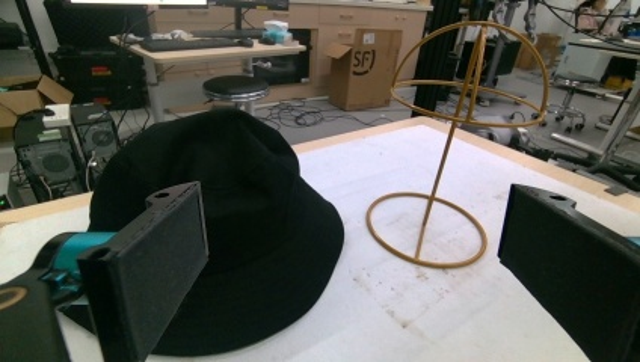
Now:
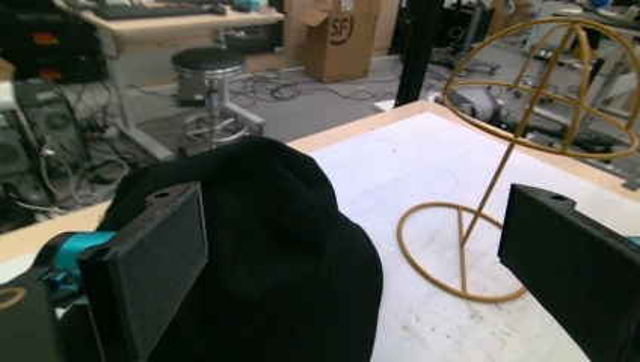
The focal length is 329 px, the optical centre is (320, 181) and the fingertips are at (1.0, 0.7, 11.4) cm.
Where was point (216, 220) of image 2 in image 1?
[193, 163]
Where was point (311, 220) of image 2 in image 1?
[266, 168]
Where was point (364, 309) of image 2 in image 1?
[319, 260]
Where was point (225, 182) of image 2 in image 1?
[200, 138]
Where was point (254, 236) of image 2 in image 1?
[222, 178]
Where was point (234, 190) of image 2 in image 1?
[210, 144]
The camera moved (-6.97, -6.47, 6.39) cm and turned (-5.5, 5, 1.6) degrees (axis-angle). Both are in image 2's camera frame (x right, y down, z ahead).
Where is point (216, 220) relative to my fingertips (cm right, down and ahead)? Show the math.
Match in image 1: (193, 163)
Lens distortion: small
Without the rotation = (193, 163) rotated by (5.5, -5, -1.6) degrees = (156, 134)
Shift in y = 134 - 220 = -86 px
Pixels from centre = 134 - 181 = -47 px
Depth = (focal length * move down - pixels from centre * move ahead) / shift = (329 * (-6.47) - (-47) * 6.39) / (-86) = (-2128.63 - (-300.33)) / (-86) = -1828.3 / (-86) = 21.3 cm
Right of the camera = (x - centre x) * depth / focal length = (216 - 320) * 21.3 / 329 = -6.7 cm
Down from the camera = (y - centre y) * depth / focal length = (220 - 181) * 21.3 / 329 = 2.5 cm
From the fingertips = (right, down, depth) - fingertips = (-6.7, 2.5, 21.3) - (1.0, 0.7, 11.4) = (-7.7, 1.8, 9.9) cm
Would closing now pinch that exact spot? no
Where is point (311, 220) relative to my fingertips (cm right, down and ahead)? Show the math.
Match in image 1: (266, 168)
Lens distortion: small
Without the rotation = (266, 168) rotated by (5.5, -5, -1.6) degrees = (235, 138)
Shift in y = 138 - 220 = -82 px
Pixels from centre = 138 - 181 = -43 px
Depth = (focal length * move down - pixels from centre * move ahead) / shift = (329 * (-6.47) - (-43) * 6.39) / (-82) = (-2128.63 - (-274.77)) / (-82) = -1853.86 / (-82) = 22.6 cm
Right of the camera = (x - centre x) * depth / focal length = (311 - 320) * 22.6 / 329 = -0.6 cm
Down from the camera = (y - centre y) * depth / focal length = (220 - 181) * 22.6 / 329 = 2.7 cm
From the fingertips = (right, down, depth) - fingertips = (-0.6, 2.7, 22.6) - (1.0, 0.7, 11.4) = (-1.6, 2.0, 11.2) cm
Would closing now pinch that exact spot? no
